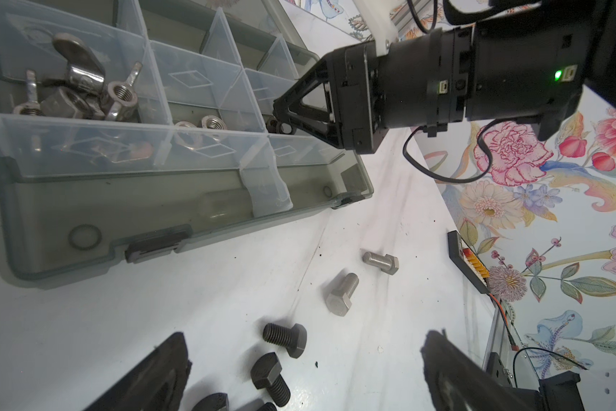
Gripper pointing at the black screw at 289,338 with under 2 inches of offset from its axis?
No
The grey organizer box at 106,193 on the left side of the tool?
Yes
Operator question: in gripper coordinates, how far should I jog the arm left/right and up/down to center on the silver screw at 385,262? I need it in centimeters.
10.9 centimeters right, then 11.7 centimeters down
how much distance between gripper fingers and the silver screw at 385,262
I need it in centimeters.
25.3 centimeters
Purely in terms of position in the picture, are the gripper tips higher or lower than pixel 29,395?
Higher
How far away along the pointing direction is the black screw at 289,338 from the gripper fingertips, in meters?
0.073 meters
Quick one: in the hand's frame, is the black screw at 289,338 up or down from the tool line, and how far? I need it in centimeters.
9.1 centimeters down
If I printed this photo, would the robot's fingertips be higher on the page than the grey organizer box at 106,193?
No
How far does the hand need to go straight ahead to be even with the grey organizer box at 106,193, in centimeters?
9.1 centimeters
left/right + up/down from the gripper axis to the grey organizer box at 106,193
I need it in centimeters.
13.4 centimeters left, then 2.3 centimeters up
